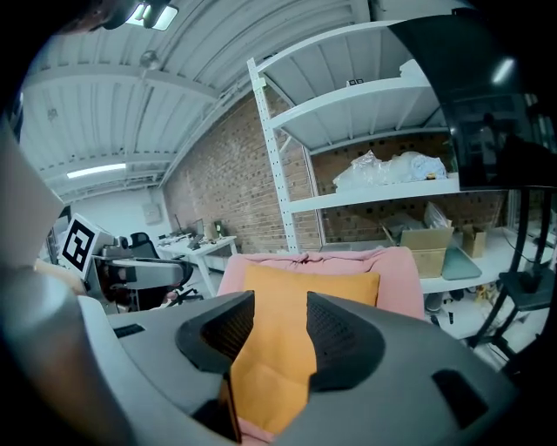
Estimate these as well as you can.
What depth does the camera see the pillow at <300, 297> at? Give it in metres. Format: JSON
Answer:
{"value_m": 0.29}
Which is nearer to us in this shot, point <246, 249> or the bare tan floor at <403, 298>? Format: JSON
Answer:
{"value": null}
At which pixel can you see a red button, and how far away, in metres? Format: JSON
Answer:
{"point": null, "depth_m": null}
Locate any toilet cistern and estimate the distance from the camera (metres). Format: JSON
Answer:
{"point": null, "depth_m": null}
